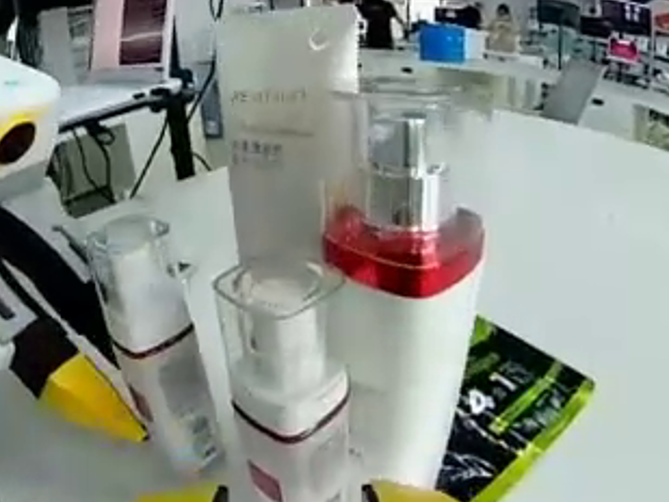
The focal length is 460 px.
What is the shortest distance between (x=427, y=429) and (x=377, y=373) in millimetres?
33

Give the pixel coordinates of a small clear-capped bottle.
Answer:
(286,403)

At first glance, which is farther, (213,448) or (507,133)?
(507,133)

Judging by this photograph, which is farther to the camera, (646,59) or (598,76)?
(646,59)

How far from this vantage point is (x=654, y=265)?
13.96 inches

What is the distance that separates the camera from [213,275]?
0.35 meters

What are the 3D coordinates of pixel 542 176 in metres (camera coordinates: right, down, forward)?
(0.287, -0.106, 0.579)

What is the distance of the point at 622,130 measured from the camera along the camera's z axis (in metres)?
1.89

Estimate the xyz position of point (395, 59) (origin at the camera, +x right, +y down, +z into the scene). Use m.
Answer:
(0.395, -1.211, 2.690)

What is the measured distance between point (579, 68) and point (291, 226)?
7.137 feet

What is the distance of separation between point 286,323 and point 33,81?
0.15 metres

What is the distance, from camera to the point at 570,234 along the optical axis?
41.2 centimetres

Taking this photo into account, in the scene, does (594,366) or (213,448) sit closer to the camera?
(213,448)

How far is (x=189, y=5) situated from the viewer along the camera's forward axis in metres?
3.76

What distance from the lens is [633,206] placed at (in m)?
0.49

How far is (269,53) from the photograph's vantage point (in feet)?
0.42

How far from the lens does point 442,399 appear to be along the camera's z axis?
0.13m

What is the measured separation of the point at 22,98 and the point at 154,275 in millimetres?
94
